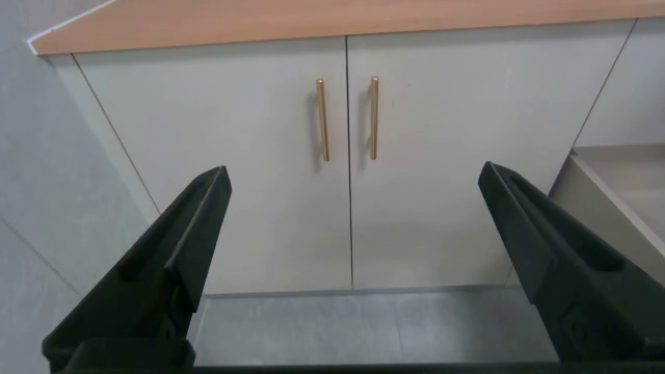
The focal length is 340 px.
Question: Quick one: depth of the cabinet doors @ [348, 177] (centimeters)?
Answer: About 65.6 cm from the camera.

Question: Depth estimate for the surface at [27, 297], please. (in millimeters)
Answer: 452 mm, roughly.

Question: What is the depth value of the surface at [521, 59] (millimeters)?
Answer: 502 mm, roughly.

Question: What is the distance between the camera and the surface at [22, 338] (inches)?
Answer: Depth: 17.4 in.

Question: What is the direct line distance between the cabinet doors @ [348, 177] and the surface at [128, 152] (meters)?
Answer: Estimated: 0.408 m.

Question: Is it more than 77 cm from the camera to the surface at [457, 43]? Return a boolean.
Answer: False

